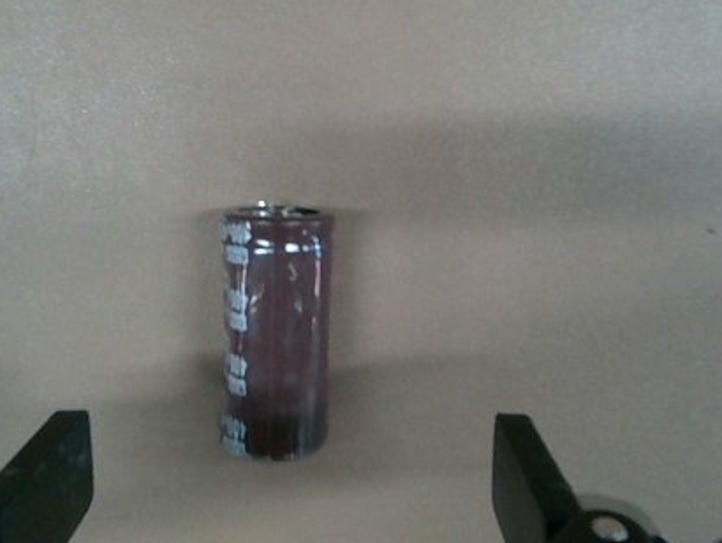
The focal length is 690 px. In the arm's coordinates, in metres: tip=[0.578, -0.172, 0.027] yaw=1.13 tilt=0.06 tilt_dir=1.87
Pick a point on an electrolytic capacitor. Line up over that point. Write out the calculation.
Electrolytic capacitor: pixel (279, 332)
Spot straight below the gripper: (292, 443)
Error right in the picture ≈ -0.002 m
Error up in the picture ≈ 0.029 m
Picture right, in the arm's axes = (cos(yaw), sin(yaw)) = (cos(1.13), sin(1.13)) = (0.427, 0.904)
Picture up, in the arm's axes = (-sin(yaw), cos(yaw)) = (-0.904, 0.427)
Move = error right × picture right + error up × picture up = -0.002 × (0.427, 0.904) + 0.029 × (-0.904, 0.427) = (-0.027, 0.011) m
Target = tip + move = (0.578, -0.172) + (-0.027, 0.011) = (0.551, -0.161) m
Length of the move = √((-0.027)² + 0.011²) = 0.029 m
Lined up already (within 0.02 m)? 0.029 ≥ 0.02, so no
